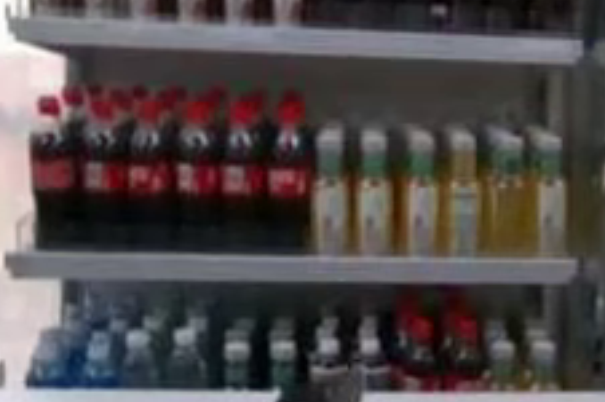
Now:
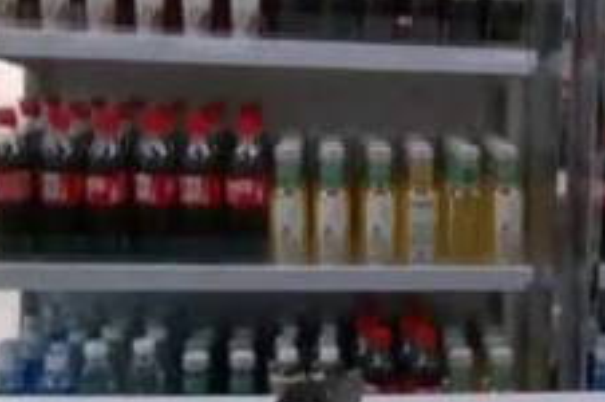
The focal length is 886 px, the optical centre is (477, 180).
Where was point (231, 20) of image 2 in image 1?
[273, 8]
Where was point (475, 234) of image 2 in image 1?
[518, 226]
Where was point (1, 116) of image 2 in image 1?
[44, 105]
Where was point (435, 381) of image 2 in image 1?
[476, 375]
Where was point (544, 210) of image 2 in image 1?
[588, 202]
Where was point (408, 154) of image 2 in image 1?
[450, 144]
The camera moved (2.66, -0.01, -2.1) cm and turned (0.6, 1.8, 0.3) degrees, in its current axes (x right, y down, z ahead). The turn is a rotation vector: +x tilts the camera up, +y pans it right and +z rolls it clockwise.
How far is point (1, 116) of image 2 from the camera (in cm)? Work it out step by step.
Same point in image 1: (44, 105)
Lens distortion: small
With the camera's turn undone = (44, 105) rotated by (-0.6, -1.8, -0.3) degrees = (9, 116)
Disparity in x = 9 − 1 = 8 px, too small to triangulate
Depth by eye ≈ 136.3 cm
